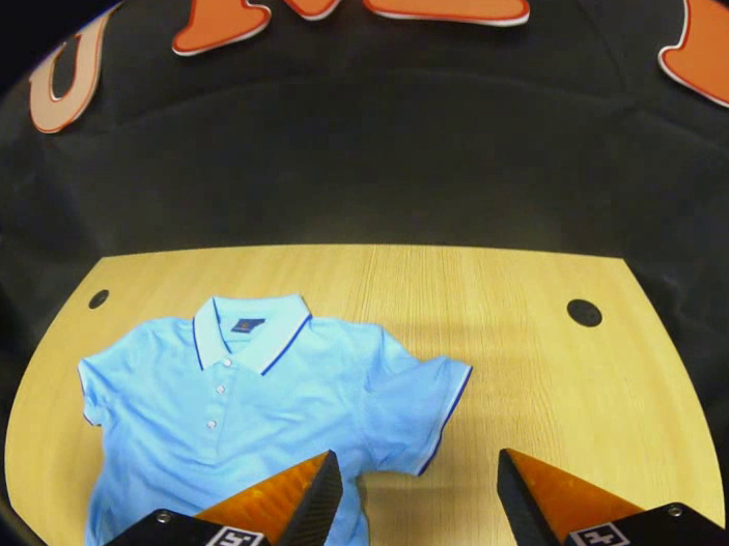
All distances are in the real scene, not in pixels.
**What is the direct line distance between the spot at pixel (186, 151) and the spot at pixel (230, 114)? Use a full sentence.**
Going straight from the spot at pixel (186, 151) to the spot at pixel (230, 114) covers 96mm.

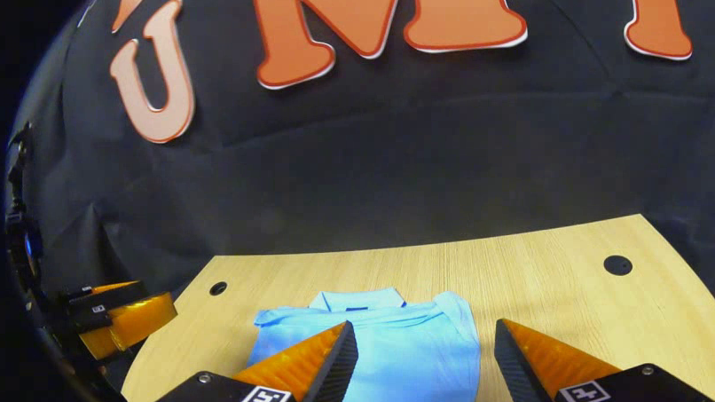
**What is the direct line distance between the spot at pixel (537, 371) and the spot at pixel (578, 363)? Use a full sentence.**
Going straight from the spot at pixel (537, 371) to the spot at pixel (578, 363) covers 19mm.

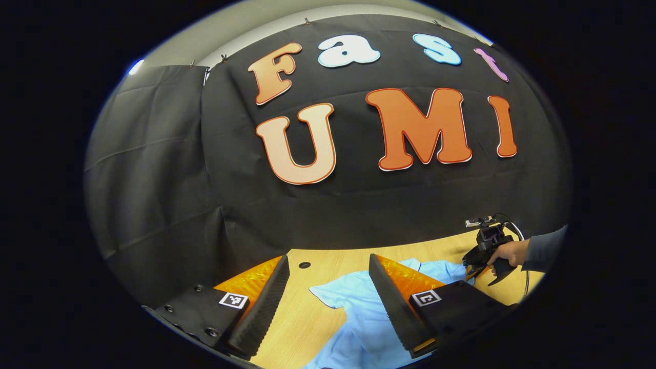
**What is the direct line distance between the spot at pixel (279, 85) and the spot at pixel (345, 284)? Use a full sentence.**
Going straight from the spot at pixel (279, 85) to the spot at pixel (345, 284) covers 877mm.

